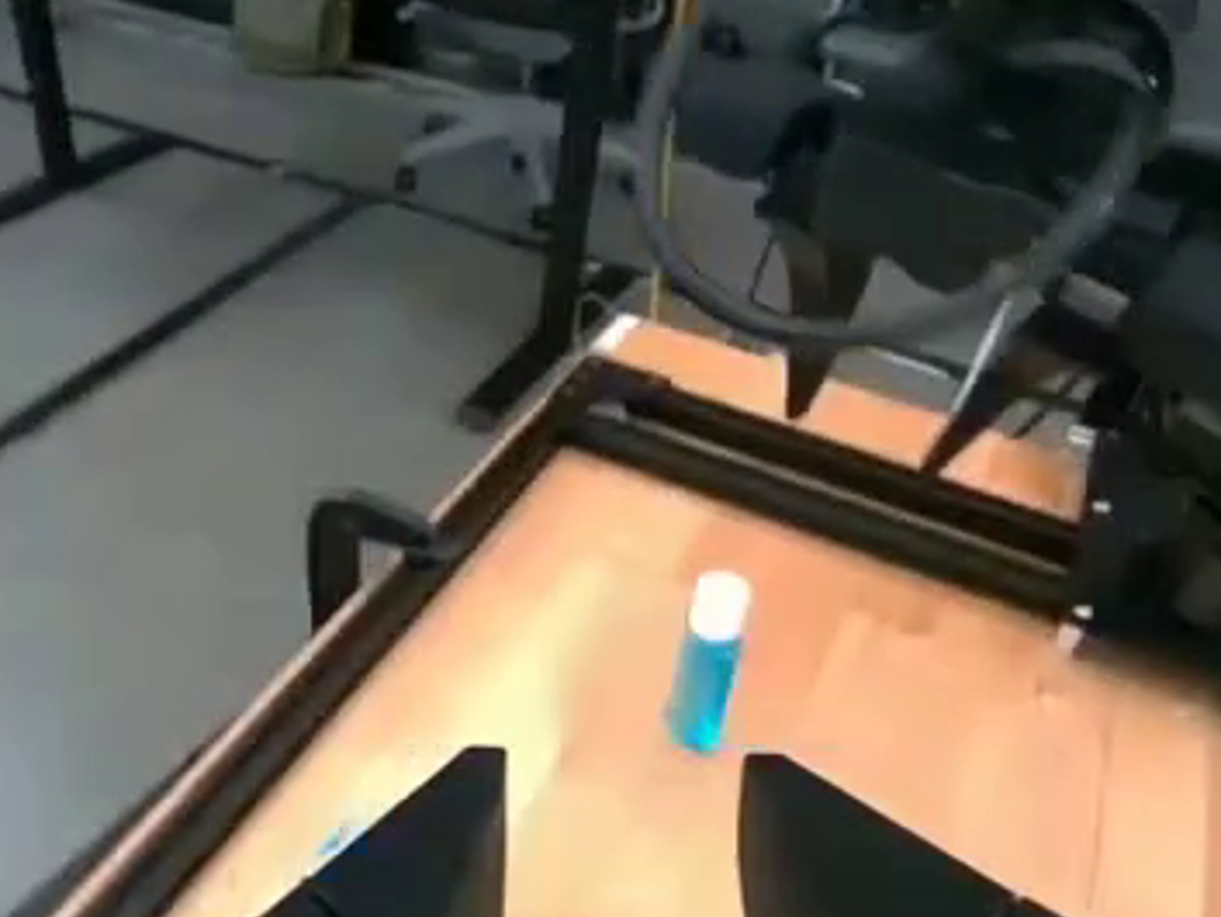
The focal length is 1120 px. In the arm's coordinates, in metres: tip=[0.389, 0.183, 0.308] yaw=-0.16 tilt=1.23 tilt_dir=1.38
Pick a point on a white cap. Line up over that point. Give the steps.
White cap: at (724, 589)
Going straight down, the gripper lands: below the image
Error right in the image ~ 0.096 m
Error up in the image ~ 0.298 m
Image right, in the arm's axes = (cos(yaw), sin(yaw)) = (cos(-0.16), sin(-0.16)) = (0.987, -0.159)
Image up, in the arm's axes = (-sin(yaw), cos(yaw)) = (0.159, 0.987)
Move = error right * image right + error up * image up = 0.096 * (0.987, -0.159) + 0.298 * (0.159, 0.987) = (0.142, 0.279) m
Goal = tip + move = (0.389, 0.183) + (0.142, 0.279) = (0.531, 0.462) m
Length of the move = sqrt(0.142**2 + 0.279**2) = 0.313 m
Lined up before moving (within 0.02 m)? 0.313 >= 0.02, so no
